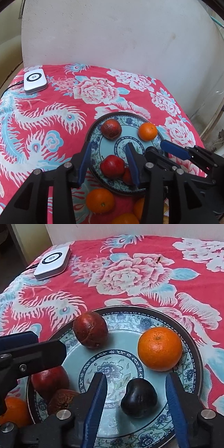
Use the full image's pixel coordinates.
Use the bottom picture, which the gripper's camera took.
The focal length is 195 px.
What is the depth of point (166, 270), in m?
0.262
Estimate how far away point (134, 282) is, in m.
0.254
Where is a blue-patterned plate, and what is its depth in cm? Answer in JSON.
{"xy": [187, 349], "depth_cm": 15.5}
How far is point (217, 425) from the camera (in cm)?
6.8
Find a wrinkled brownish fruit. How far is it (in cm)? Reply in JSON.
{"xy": [62, 398], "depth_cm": 11.9}
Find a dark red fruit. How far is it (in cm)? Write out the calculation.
Position in the image: (91, 330)
Edge pixels: (82, 314), (100, 346)
Span in pixels = √((100 − 82)² + (346 − 314)²) = 37 px
True span ≈ 3.4 cm
Depth = focal length × true span ÷ span in pixels = 195 × 3.4 ÷ 37 = 17.9 cm
